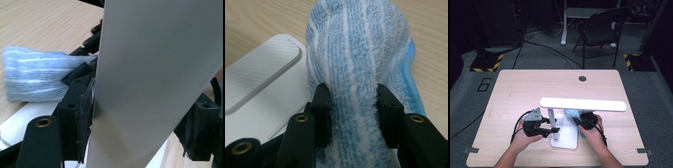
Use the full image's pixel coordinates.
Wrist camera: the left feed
- the post near (x=156, y=64) z distance from camera: 7cm
- the spot at pixel (x=100, y=8) z-depth: 49cm
- depth at the spot at pixel (x=109, y=92): 8cm
- depth of the spot at pixel (x=31, y=149): 6cm
- greater camera distance (the spot at pixel (x=9, y=48), the spot at pixel (x=145, y=118)): the spot at pixel (x=9, y=48)
